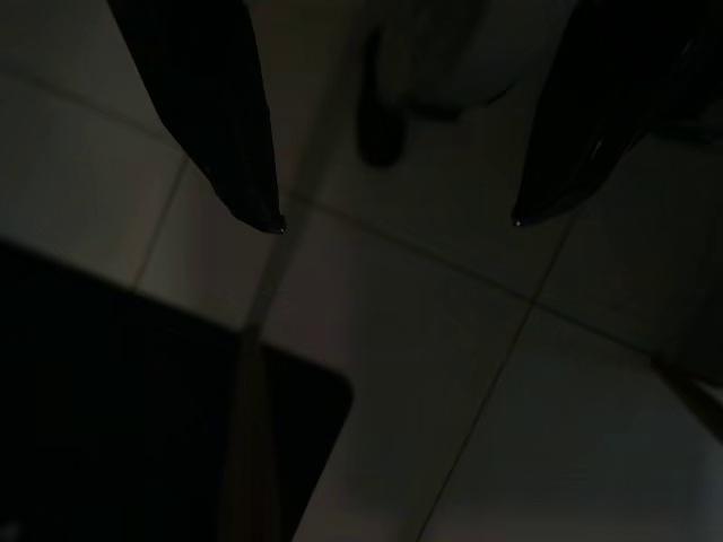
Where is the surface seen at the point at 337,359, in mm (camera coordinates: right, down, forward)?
(-41, 135, 746)

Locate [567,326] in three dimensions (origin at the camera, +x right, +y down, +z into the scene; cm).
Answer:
(34.8, 8.2, 75.2)

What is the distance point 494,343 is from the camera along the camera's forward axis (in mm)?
750

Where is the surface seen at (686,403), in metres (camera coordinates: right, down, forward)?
(0.529, 0.204, 0.720)

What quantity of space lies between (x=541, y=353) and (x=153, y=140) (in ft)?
2.391

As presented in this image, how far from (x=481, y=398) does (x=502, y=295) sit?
0.181m

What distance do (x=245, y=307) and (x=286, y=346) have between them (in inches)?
3.61

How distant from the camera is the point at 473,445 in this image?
777 mm

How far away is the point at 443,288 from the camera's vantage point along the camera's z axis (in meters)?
0.735

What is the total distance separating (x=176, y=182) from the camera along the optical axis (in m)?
0.713

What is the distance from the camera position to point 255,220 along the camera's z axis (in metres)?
0.102

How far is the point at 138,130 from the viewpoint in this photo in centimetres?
70.6

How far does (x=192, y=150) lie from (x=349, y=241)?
25.16 inches

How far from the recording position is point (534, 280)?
29.15 inches

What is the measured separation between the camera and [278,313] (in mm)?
732

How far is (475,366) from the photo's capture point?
2.475ft

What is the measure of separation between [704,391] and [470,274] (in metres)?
0.420

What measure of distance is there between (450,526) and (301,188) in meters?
0.654
